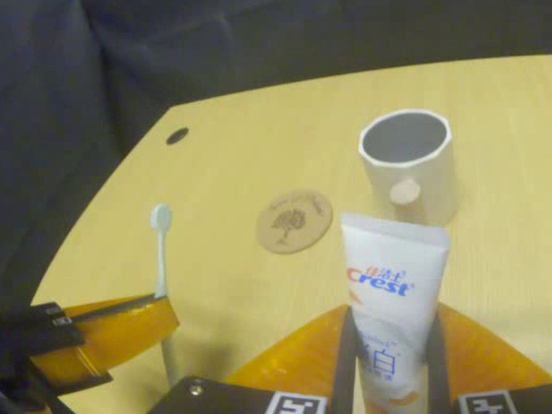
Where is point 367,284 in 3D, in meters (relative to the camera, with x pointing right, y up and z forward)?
(0.031, -0.032, 0.118)

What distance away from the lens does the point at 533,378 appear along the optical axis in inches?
2.69

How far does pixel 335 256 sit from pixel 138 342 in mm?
202

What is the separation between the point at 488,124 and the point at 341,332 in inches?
13.99

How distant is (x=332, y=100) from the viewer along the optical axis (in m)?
0.54

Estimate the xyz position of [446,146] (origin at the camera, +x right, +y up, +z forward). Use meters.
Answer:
(0.125, 0.050, 0.226)

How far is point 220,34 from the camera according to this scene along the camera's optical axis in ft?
2.33

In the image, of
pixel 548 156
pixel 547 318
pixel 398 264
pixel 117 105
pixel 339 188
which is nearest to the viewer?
pixel 398 264

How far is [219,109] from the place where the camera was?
2.276ft

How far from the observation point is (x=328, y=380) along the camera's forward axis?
93 mm

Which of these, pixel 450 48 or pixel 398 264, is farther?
pixel 450 48

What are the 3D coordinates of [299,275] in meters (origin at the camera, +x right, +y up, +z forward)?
(0.019, -0.075, 0.326)

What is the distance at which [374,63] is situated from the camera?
0.60m

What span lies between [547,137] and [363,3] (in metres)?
0.44

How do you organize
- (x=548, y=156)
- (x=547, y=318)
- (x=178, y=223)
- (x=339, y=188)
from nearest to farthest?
(x=547, y=318) → (x=548, y=156) → (x=339, y=188) → (x=178, y=223)

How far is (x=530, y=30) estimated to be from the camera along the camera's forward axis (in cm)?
39.6

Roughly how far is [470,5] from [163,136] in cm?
68.0

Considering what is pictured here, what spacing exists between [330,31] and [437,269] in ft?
2.11

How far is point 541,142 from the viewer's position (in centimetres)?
28.3

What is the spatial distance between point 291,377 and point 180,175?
1.636ft

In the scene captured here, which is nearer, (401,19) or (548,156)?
(548,156)

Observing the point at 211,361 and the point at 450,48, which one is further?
the point at 450,48

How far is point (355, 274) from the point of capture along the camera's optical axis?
0.12 meters
